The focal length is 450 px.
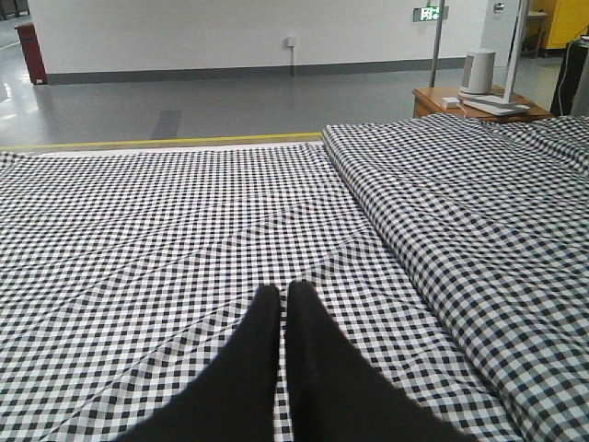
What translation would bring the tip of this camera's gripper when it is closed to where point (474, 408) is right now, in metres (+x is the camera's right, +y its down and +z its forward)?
(0.247, 0.239, 0.481)

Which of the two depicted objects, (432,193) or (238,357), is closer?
(238,357)

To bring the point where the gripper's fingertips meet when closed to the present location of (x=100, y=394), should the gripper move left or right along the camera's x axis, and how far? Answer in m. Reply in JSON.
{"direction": "left", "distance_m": 0.251}

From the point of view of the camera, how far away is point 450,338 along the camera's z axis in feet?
2.325

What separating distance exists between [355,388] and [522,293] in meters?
0.700

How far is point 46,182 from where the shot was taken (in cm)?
128.9

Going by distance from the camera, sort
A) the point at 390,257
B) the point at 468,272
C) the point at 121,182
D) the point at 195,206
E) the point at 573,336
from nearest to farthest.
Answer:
the point at 573,336, the point at 468,272, the point at 390,257, the point at 195,206, the point at 121,182

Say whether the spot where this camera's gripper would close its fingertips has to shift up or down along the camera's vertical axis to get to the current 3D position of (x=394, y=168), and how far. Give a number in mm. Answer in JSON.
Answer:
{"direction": "up", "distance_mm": 112}

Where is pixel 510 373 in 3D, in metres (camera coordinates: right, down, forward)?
(0.284, 0.216, 0.582)

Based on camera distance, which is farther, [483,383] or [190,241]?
[190,241]

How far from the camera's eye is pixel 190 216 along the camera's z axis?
3.571ft

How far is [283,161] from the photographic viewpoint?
1.388 metres

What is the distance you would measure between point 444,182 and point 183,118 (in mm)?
2862

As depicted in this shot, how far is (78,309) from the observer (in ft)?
2.631

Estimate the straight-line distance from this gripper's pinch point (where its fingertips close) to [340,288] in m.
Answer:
0.734

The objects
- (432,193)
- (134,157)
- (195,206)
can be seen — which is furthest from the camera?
(134,157)

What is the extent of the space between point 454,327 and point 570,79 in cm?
205.5

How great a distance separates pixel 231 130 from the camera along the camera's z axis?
10.814ft

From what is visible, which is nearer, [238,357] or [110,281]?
[238,357]

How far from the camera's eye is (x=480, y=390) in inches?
24.51

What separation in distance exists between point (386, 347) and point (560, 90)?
213.2 cm

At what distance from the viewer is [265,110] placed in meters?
3.720

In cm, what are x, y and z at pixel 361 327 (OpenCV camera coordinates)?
(12.4, 20.4, 74.4)

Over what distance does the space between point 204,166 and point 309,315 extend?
130.6cm

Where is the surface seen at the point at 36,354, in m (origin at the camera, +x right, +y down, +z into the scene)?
(-0.386, 0.235, 0.712)

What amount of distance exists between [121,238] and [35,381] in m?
0.391

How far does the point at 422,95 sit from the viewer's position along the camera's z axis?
2064mm
